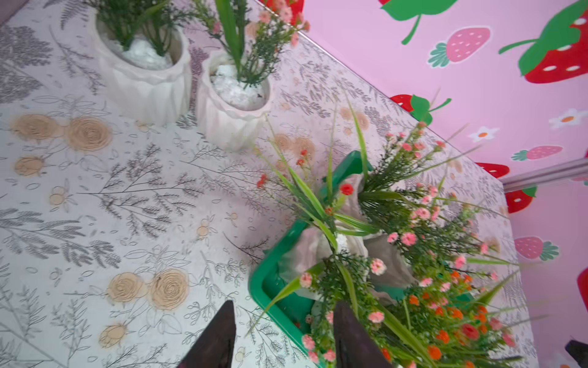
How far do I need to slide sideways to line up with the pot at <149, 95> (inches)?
Should be 5.5 inches left.
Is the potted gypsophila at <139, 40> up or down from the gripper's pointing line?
You'd move up.
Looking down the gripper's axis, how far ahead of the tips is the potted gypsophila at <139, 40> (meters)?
Still 0.190 meters.
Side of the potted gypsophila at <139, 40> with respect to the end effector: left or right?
Left, as far as I can tell.
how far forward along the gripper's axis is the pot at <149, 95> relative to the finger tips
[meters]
Around 0.166 meters forward.
